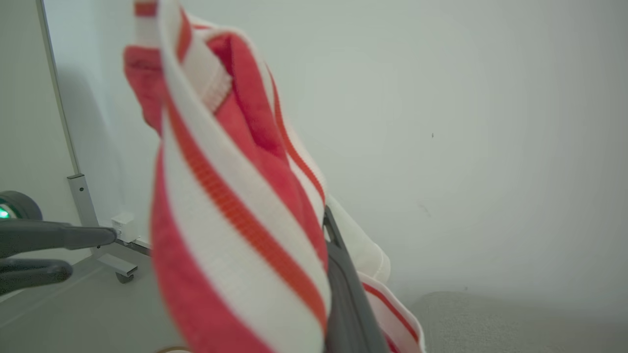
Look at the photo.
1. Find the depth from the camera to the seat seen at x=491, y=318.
Close to 14.3 inches.
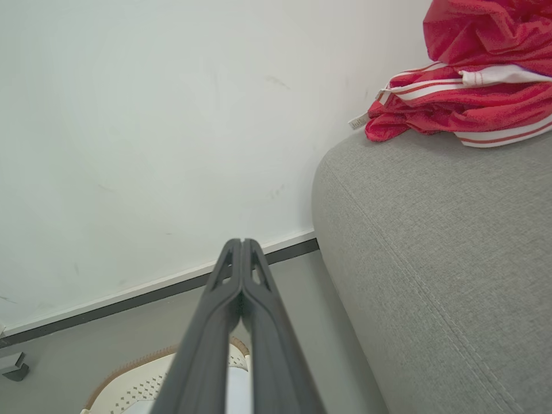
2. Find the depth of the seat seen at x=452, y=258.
Close to 9.3 inches.
